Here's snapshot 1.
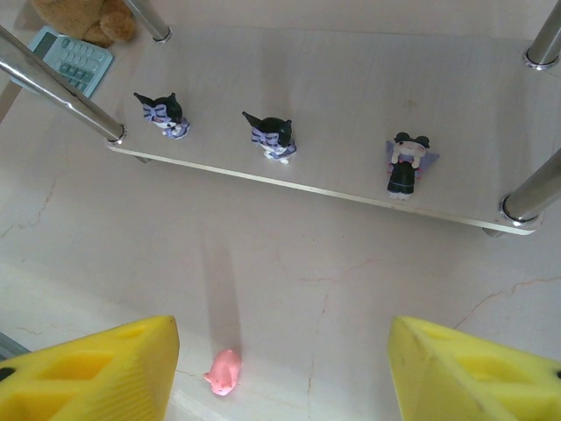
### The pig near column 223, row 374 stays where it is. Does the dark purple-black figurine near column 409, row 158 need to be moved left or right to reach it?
left

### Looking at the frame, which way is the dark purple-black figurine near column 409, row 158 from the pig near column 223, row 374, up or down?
up

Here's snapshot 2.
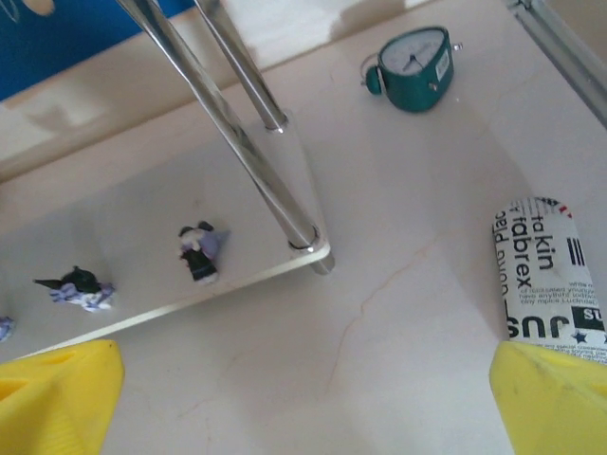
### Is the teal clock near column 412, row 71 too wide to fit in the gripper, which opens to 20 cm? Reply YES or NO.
NO

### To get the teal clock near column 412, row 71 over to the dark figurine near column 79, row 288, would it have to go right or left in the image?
left

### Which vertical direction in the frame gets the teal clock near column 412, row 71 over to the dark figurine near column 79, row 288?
down

